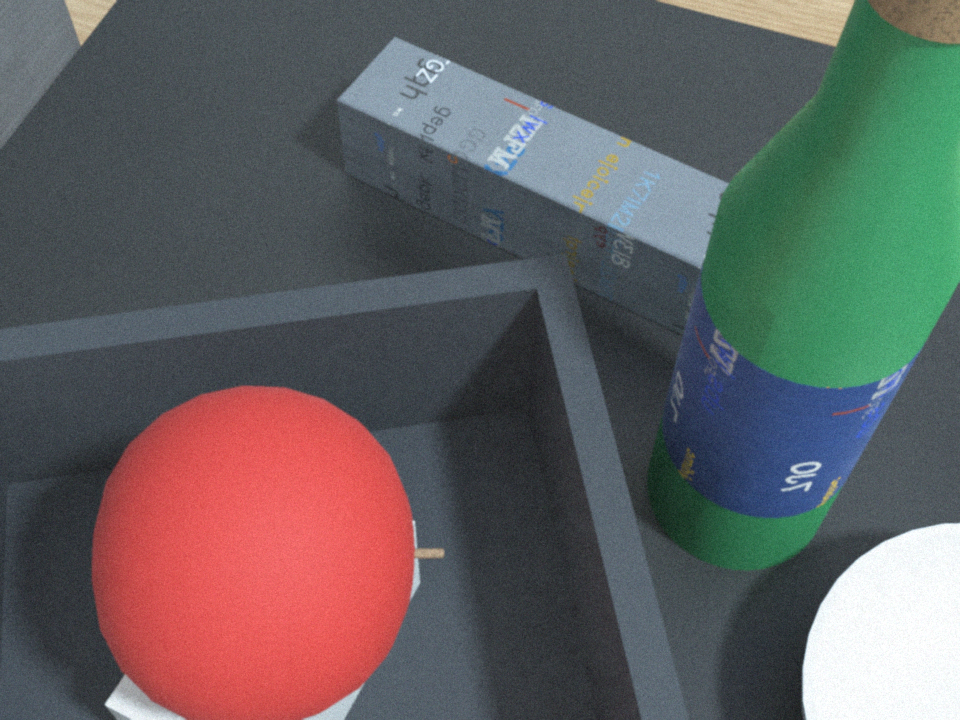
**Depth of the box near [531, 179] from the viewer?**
About 17.1 inches.

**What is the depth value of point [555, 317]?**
About 14.3 inches.

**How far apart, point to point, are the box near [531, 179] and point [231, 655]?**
About 8.8 inches.

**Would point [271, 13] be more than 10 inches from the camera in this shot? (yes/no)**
Yes.

